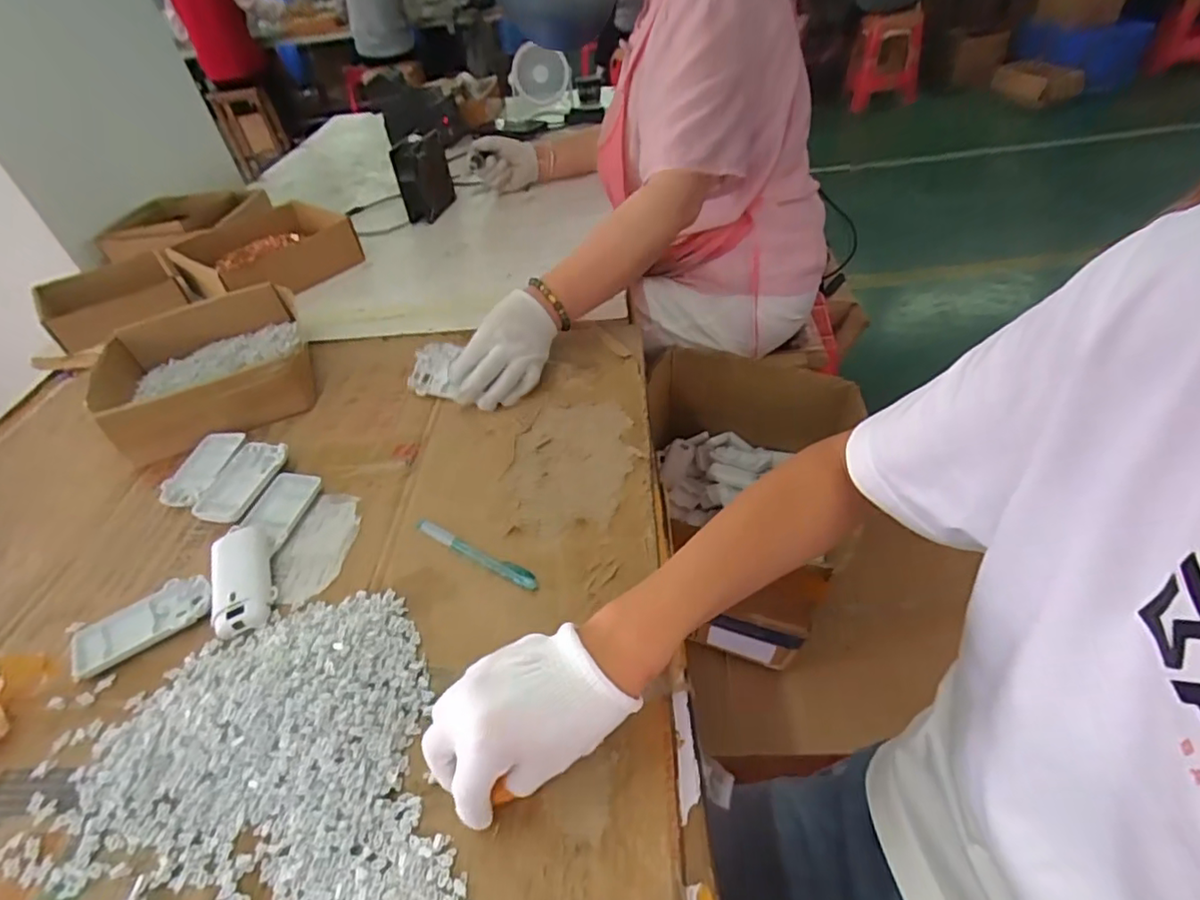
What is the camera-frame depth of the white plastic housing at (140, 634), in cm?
46.9
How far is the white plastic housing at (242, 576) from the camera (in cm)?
48.6
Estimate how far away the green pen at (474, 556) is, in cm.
49.3
